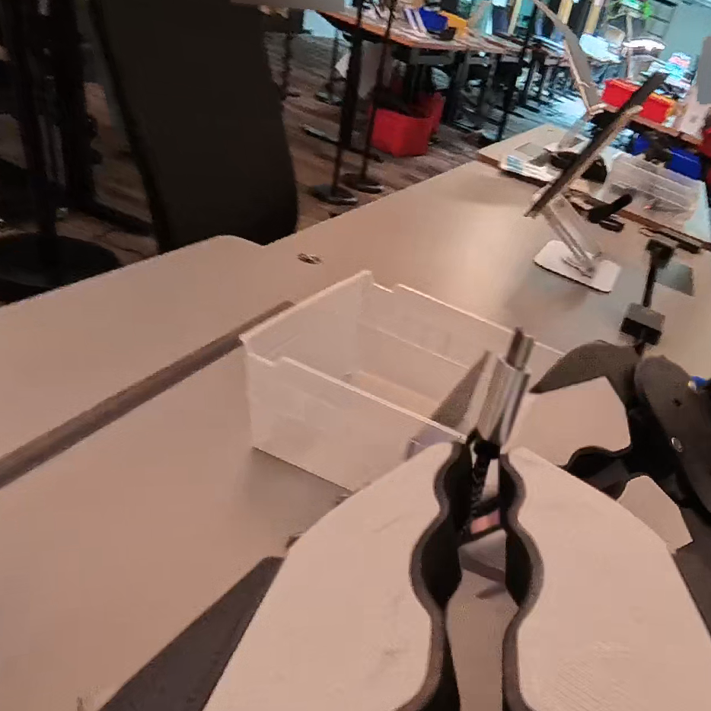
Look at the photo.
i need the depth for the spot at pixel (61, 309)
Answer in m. 0.678 m.
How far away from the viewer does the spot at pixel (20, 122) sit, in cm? 199.6 cm.
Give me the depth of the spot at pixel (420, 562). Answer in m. 0.089 m.
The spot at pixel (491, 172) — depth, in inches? 74.6 in.
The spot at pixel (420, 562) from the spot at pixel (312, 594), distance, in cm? 1.6 cm.
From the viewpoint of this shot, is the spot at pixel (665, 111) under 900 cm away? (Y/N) Y.
